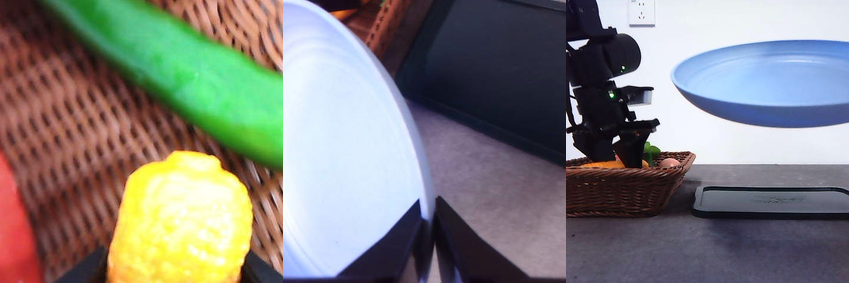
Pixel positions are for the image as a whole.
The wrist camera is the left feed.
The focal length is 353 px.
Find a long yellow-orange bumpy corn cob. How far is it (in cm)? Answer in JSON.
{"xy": [177, 255], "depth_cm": 8.5}
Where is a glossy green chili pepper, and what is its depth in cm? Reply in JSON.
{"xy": [204, 79], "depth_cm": 12.2}
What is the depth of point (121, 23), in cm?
12.5
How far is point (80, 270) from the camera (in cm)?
10.2
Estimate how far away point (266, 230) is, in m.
0.15
